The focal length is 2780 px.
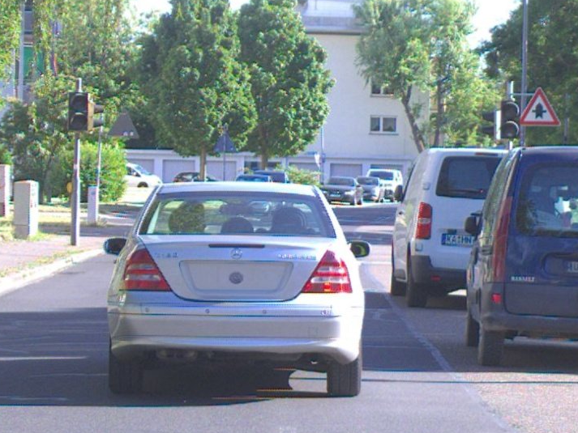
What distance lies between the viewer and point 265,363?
59.2ft

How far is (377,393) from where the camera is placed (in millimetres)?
18019

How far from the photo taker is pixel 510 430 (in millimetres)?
16763

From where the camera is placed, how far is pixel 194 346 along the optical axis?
17162 mm

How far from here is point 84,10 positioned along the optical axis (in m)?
50.2

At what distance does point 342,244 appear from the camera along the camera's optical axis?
1725 cm

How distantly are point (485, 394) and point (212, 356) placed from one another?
2.56 meters

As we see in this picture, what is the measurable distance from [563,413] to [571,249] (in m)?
3.95

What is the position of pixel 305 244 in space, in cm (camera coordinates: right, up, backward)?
(10, -18, -1725)

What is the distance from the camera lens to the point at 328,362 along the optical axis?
17.9 metres

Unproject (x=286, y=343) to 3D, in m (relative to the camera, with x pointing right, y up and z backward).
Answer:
(-0.01, -0.78, -17.16)

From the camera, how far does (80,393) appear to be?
18.4 m

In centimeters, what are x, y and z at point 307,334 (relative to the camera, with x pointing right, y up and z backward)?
(12, -73, -1714)

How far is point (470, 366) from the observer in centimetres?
2200
